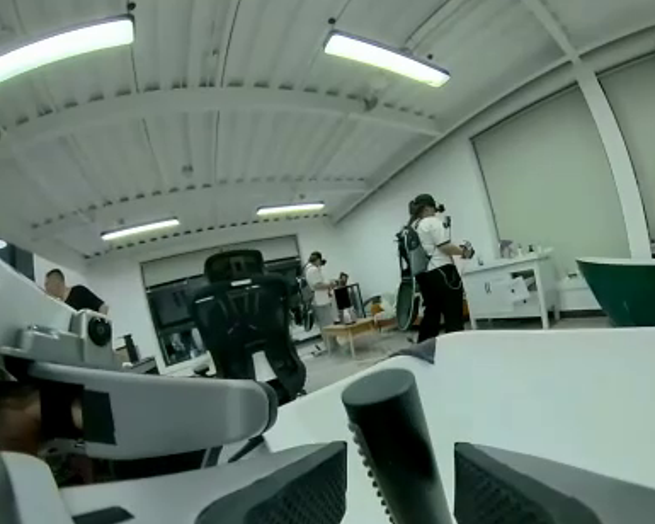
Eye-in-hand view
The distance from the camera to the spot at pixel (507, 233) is 2844 mm.
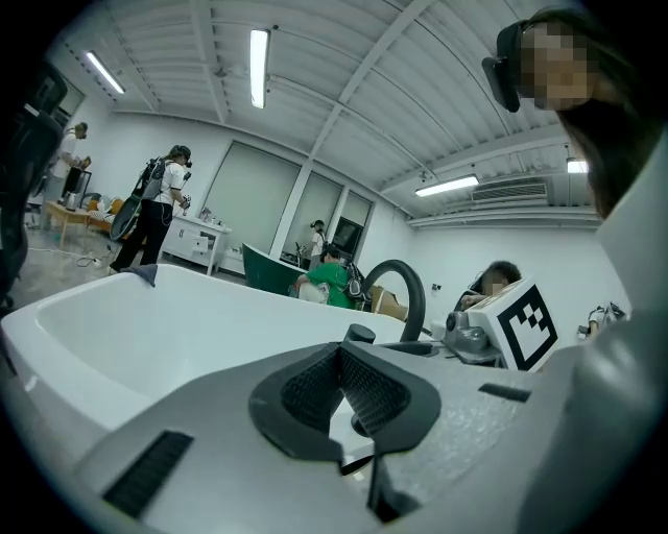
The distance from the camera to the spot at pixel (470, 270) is 2671 mm.
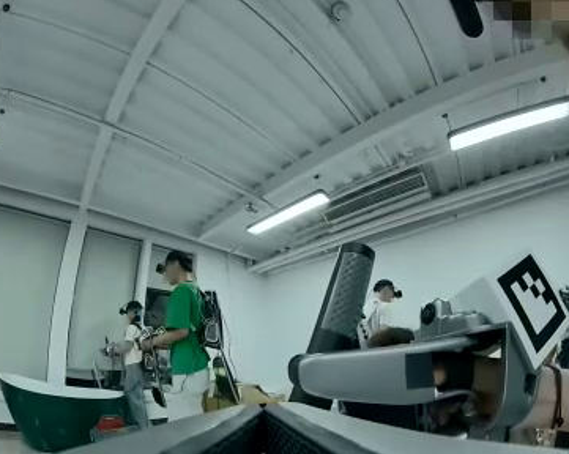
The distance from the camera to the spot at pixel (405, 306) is 2919 mm.
